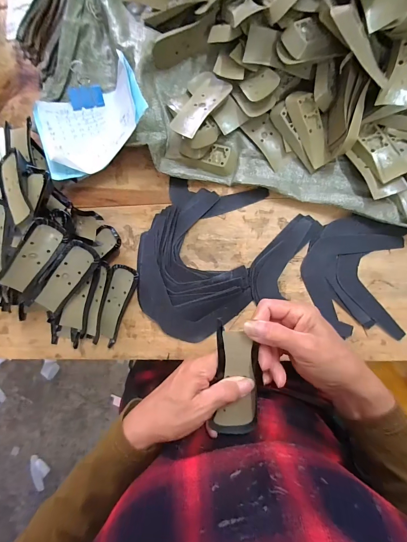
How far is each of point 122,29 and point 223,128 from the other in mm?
222

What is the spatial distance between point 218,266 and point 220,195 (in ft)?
0.352

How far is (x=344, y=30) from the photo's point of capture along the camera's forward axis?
0.314 metres

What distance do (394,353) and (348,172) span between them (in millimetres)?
261

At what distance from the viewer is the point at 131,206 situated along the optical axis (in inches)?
16.25

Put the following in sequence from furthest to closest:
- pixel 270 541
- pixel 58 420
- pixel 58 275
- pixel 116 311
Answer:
pixel 58 420, pixel 116 311, pixel 58 275, pixel 270 541

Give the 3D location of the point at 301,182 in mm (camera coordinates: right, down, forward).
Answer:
(143, -130, 397)

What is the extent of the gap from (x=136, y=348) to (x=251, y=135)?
362 millimetres

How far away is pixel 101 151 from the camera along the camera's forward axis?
0.407m

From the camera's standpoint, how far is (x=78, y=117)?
0.426 metres

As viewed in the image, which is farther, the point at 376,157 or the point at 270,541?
the point at 376,157

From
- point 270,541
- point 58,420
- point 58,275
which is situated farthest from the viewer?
point 58,420

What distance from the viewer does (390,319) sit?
0.373 meters

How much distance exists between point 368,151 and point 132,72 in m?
0.343

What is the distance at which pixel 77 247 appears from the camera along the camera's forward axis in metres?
0.342

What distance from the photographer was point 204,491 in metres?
0.204

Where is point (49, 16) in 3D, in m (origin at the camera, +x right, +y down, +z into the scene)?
(-0.238, -0.393, 0.409)

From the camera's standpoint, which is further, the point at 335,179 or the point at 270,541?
the point at 335,179

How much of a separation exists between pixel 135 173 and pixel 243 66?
21.8 centimetres

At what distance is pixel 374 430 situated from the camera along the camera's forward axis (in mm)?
260

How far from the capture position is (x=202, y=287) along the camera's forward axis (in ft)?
1.256

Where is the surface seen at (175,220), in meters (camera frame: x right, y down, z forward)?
(-0.042, -0.076, 0.400)

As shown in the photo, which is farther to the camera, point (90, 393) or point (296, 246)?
point (90, 393)
